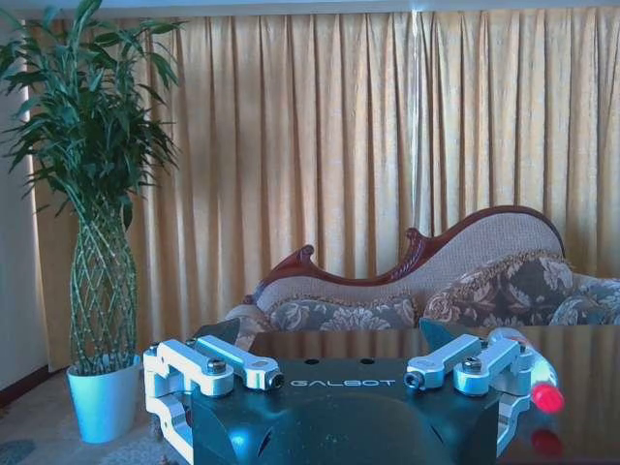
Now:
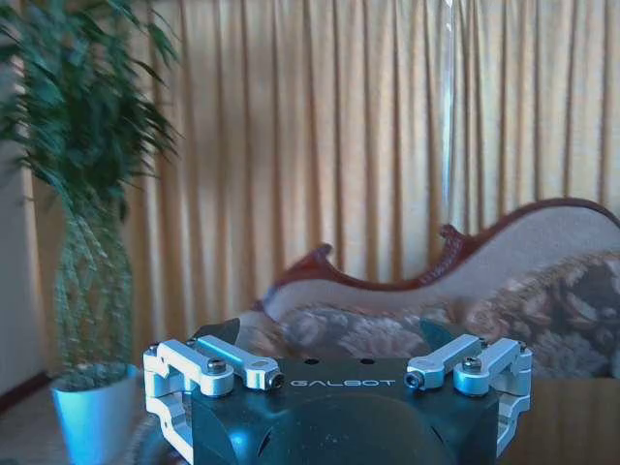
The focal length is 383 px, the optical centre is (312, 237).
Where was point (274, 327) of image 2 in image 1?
[264, 316]
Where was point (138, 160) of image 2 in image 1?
[141, 171]
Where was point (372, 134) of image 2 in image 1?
[348, 148]
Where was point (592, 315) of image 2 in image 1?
[526, 301]
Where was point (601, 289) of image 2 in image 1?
[533, 280]
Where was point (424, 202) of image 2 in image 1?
[395, 209]
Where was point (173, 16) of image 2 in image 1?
[171, 43]
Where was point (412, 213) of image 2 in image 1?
[384, 218]
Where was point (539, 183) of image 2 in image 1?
[493, 193]
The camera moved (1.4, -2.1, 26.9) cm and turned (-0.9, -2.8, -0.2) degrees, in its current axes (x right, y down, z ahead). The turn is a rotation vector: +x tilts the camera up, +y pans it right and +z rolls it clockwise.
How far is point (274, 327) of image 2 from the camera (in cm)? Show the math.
Same point in image 1: (264, 316)
Lens distortion: small
Without the rotation = (264, 316) rotated by (0.9, 2.8, 0.2) degrees = (283, 309)
Disparity in y = 309 − 327 = -18 px
Pixels from centre = 309 − 237 = 72 px
Depth = (focal length × move down − pixels from centre × move ahead) / disparity = (383 × (-2.1) − 72 × 26.9) / (-18) = (-804.3 − 1936.8) / (-18) = -2741.1 / (-18) = 152.3 cm
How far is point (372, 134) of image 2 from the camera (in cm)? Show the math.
Same point in image 1: (348, 148)
Lens distortion: small
Without the rotation = (348, 148) rotated by (0.9, 2.8, 0.2) degrees = (367, 141)
Disparity in y = 141 − 134 = 7 px, too small to triangulate
Depth ≈ 222.1 cm
